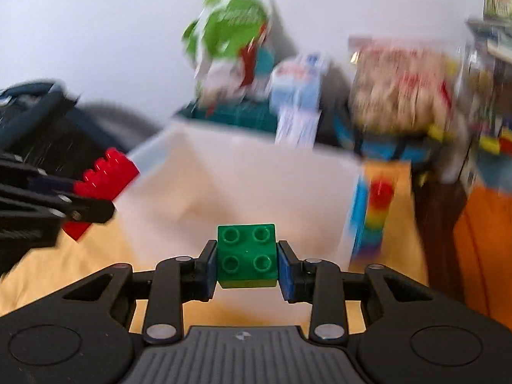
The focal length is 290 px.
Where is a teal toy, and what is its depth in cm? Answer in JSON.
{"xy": [245, 247], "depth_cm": 13.1}
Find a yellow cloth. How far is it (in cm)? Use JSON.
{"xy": [47, 270], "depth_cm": 33.4}
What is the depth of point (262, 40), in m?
0.579
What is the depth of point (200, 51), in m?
0.557
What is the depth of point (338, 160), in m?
0.330
